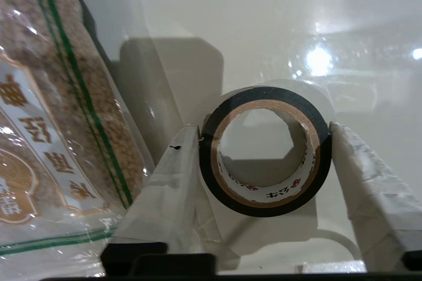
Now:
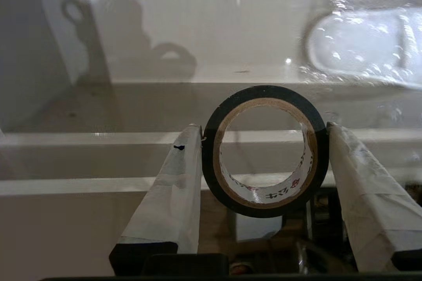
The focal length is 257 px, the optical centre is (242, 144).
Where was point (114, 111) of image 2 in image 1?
out of view
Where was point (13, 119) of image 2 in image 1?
out of view
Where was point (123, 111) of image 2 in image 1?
out of view
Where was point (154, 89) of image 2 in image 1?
out of view
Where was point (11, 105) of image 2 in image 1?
out of view
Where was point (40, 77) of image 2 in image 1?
out of view
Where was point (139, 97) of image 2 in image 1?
out of view
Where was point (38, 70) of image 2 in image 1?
out of view
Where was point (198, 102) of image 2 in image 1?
out of view
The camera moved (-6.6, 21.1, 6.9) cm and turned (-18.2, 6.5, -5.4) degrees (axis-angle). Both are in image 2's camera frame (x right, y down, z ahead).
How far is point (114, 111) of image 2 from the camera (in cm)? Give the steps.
In image 1: out of view, so can't triangulate
Depth by eye ≈ 33.3 cm
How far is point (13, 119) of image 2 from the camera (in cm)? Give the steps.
In image 1: out of view, so can't triangulate
Depth by eye ≈ 28.8 cm
